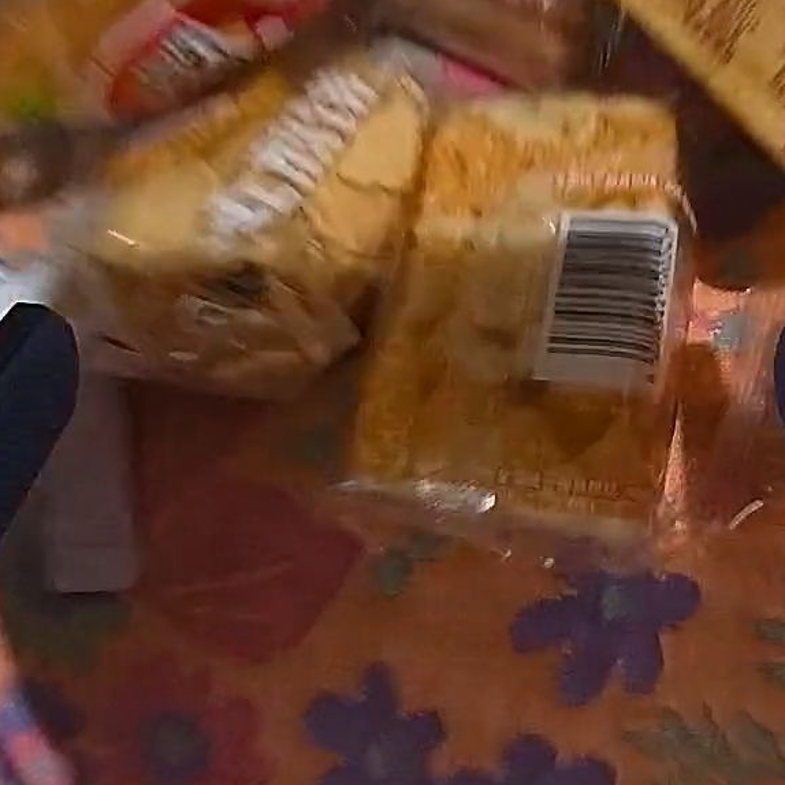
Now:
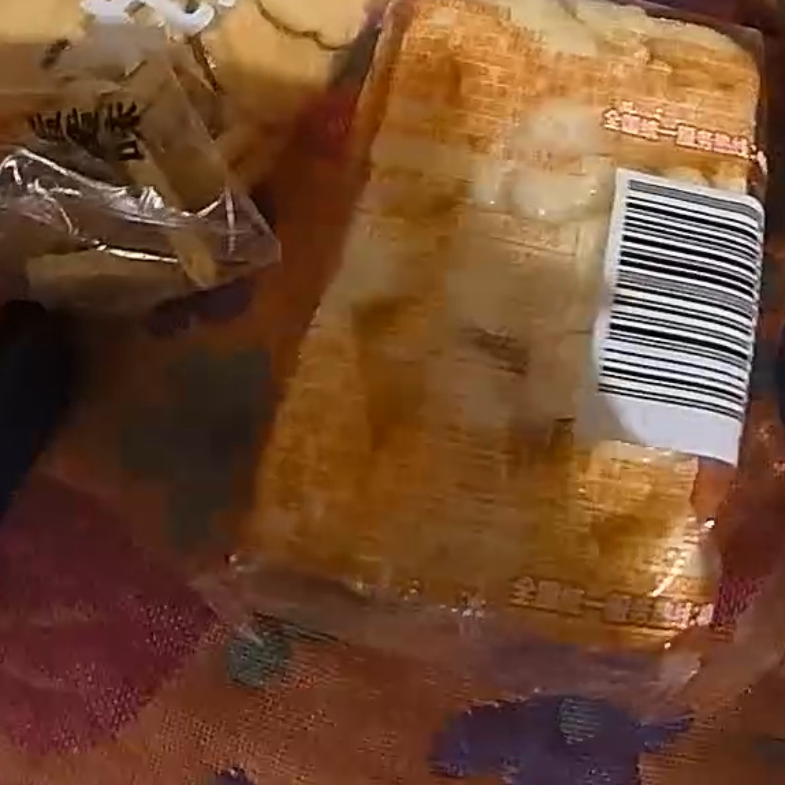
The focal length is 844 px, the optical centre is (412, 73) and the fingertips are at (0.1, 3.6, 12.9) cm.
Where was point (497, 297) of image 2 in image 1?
[492, 304]
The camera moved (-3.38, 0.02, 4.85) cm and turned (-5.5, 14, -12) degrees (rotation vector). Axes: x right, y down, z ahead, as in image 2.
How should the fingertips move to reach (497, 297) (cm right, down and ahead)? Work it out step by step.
Match in image 1: (492, 304)
Lens distortion: small
With the camera's turn undone = (492, 304) rotated by (5.5, -14, 12) degrees = (245, 211)
Parallax in x = 245 - 497 = -252 px
Pixels from centre = 245 - 412 = -167 px
Depth = (focal length * move right - pixels from centre * move ahead) / parallax = (844 * (-3.38) - (-167) * 4.85) / (-252) = (-2852.72 - (-809.95)) / (-252) = -2042.77 / (-252) = 8.1 cm
Right of the camera = (x - centre x) * depth / focal length = (497 - 412) * 8.1 / 844 = 0.8 cm
Down from the camera = (y - centre y) * depth / focal length = (297 - 73) * 8.1 / 844 = 2.1 cm
From the fingertips = (right, down, depth) - fingertips = (0.8, 2.1, 8.1) - (0.1, 3.6, 12.9) = (0.7, -1.5, -4.8) cm
Would the fingertips close on that exact spot? no
